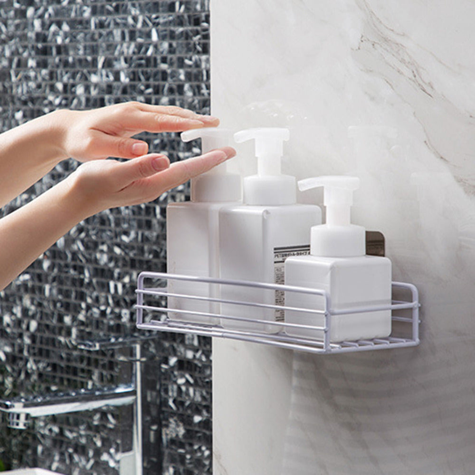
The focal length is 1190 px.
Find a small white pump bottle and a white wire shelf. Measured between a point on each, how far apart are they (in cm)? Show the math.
Small white pump bottle: pixel (262, 233), depth ≈ 111.4 cm
White wire shelf: pixel (275, 331), depth ≈ 113.1 cm
Gap across the image ≈ 9.4 cm
Depth gap = 113.1 - 111.4 = 1.7 cm
Total distance = sqrt(gap across the image^2 + depth gap^2) = sqrt(9.4^2 + 1.7^2) = 9.6 cm
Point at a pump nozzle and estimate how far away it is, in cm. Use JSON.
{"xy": [336, 218], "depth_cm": 110.0}
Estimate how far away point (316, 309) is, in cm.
107.8
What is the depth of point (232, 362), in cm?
131.5
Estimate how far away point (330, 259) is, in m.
1.07
